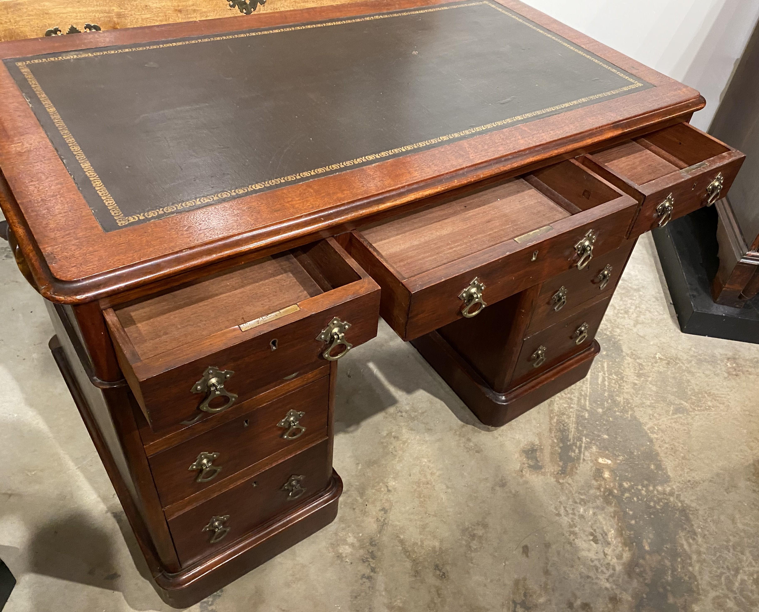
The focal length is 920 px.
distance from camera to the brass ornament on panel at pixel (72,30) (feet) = 6
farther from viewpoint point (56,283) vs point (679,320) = point (679,320)
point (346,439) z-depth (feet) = 6
